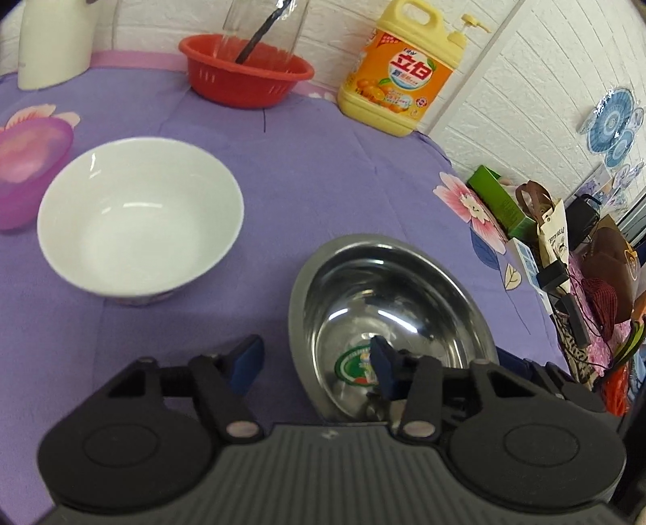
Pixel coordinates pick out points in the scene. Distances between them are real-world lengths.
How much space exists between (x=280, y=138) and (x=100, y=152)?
8.37 inches

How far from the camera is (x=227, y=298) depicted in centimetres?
17.4

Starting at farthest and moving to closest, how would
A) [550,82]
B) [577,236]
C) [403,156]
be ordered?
[577,236] → [550,82] → [403,156]

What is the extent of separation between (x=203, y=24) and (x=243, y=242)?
1.354 feet

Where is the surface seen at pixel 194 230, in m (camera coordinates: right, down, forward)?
(-0.083, -0.023, 0.166)

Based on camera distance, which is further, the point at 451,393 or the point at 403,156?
the point at 403,156

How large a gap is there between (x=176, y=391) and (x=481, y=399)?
95 mm

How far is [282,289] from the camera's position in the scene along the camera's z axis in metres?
0.196

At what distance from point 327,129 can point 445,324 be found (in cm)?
30.1

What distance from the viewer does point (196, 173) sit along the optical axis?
16.3cm

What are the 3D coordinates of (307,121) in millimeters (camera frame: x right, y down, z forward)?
(-34, -195, 366)

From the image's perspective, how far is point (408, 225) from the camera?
309 mm

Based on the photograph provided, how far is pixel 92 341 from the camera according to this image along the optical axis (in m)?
0.118

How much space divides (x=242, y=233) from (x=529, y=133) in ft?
2.766

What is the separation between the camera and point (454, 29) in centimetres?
34.7

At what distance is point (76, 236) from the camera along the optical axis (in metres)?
0.122

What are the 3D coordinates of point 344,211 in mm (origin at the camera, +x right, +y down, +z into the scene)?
(10, -52, 275)

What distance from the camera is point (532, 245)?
655mm

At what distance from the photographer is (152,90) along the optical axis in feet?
0.901

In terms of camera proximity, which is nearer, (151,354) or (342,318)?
(151,354)

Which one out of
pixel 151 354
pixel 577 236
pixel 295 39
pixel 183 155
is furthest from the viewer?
pixel 577 236

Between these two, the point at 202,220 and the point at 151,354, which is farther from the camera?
the point at 202,220

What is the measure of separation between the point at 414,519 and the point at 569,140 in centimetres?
110.0
